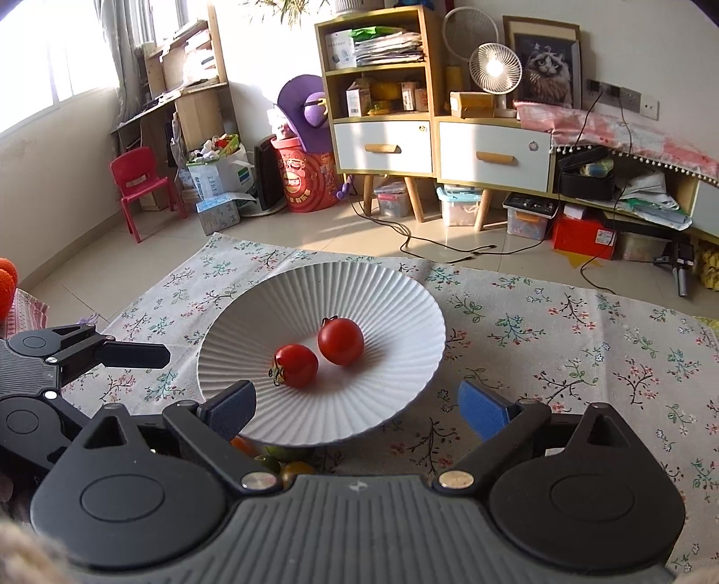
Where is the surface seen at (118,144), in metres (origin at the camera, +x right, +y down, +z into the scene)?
(-1.736, -1.175, 1.768)

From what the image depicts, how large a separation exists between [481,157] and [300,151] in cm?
71.9

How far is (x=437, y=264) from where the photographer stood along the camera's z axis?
15.35 inches

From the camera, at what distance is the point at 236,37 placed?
48.07 inches

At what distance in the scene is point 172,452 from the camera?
0.243 feet

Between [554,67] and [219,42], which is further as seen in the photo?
[219,42]

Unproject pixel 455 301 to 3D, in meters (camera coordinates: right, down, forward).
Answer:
(0.103, -0.004, 0.336)

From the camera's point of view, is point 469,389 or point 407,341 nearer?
point 469,389

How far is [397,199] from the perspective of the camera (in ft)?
3.95

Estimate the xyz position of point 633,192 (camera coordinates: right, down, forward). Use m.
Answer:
(0.861, -0.352, 0.727)

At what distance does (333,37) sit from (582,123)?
857mm

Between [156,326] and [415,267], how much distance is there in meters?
0.33

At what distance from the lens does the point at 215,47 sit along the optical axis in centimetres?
127.7

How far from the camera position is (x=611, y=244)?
0.85m

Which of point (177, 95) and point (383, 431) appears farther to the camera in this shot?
point (177, 95)

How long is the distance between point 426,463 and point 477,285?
20.8cm

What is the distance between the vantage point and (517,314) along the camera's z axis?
0.31 metres

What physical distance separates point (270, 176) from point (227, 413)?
4.732ft

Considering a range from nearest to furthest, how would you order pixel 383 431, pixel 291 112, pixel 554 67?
pixel 383 431
pixel 554 67
pixel 291 112

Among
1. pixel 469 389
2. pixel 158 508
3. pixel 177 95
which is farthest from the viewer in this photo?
pixel 177 95

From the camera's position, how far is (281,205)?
1.47 metres

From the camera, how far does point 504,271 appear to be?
92.0 centimetres

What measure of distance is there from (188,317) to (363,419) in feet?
0.90
